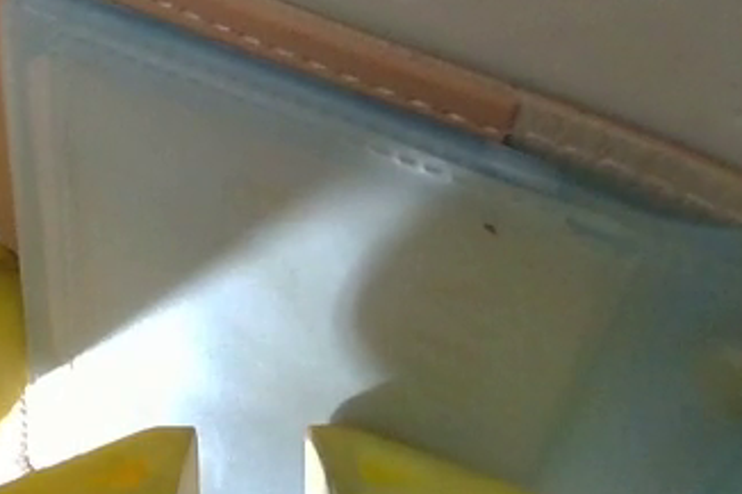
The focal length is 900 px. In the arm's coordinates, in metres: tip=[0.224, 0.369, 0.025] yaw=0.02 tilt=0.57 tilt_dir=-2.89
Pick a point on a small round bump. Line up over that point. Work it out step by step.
Small round bump: pixel (738, 379)
Where the gripper would land: (279, 438)
Gap right in the picture ≈ 0.038 m
Gap up in the picture ≈ 0.029 m
Picture right, in the arm's axes = (cos(yaw), sin(yaw)) = (cos(0.02), sin(0.02)) = (1.000, 0.020)
Picture up, in the arm's axes = (-sin(yaw), cos(yaw)) = (-0.020, 1.000)
Move = gap right × picture right + gap up × picture up = 0.038 × (1.000, 0.020) + 0.029 × (-0.020, 1.000) = (0.037, 0.030) m
Target = tip + move = (0.224, 0.369) + (0.037, 0.030) = (0.261, 0.399) m
Distance to move = √(0.037² + 0.030²) = 0.048 m
Lined up to begin with (within 0.02 m)? 0.048 ≥ 0.02, so no
